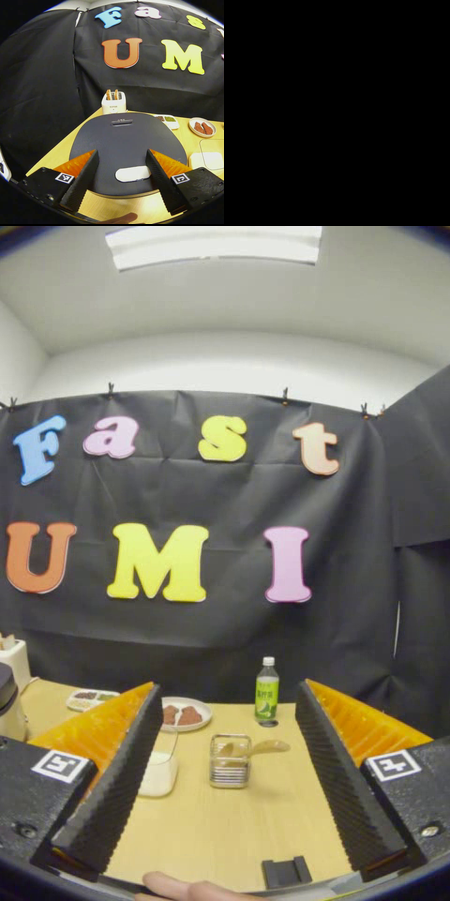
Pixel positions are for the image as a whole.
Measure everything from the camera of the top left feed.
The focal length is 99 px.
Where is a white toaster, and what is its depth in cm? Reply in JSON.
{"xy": [113, 104], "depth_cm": 46.6}
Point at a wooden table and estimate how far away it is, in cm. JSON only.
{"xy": [201, 146], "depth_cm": 35.2}
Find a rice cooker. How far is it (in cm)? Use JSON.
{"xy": [127, 146], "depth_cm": 16.4}
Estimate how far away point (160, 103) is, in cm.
71.0
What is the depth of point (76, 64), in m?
0.669
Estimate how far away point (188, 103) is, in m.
0.669
